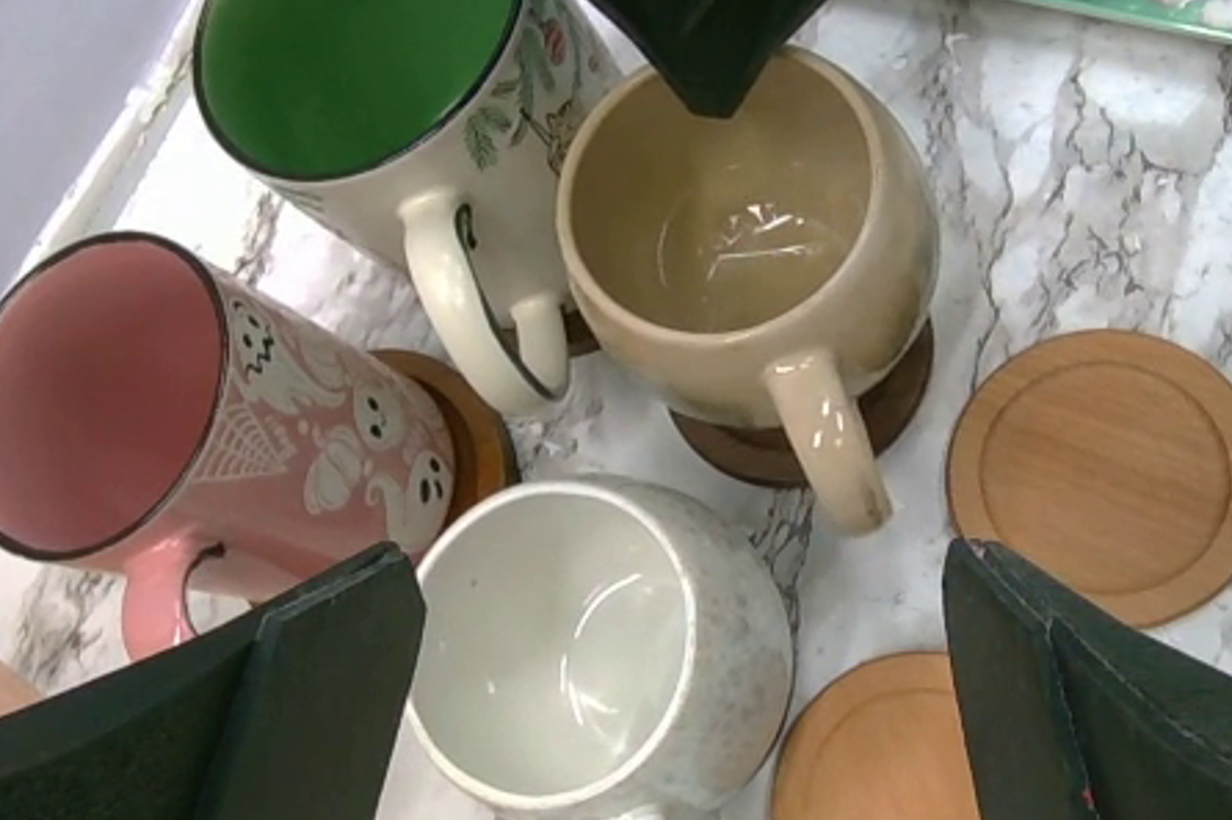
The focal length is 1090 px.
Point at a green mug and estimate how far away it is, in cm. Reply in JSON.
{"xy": [363, 31], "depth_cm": 34.0}
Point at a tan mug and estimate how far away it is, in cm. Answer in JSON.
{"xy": [736, 225], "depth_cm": 31.8}
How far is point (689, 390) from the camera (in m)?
0.277
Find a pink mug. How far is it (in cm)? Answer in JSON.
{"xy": [87, 404], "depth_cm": 30.1}
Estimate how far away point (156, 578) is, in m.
0.258
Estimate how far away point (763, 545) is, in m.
0.344
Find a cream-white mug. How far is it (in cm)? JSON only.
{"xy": [573, 680], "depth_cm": 33.0}
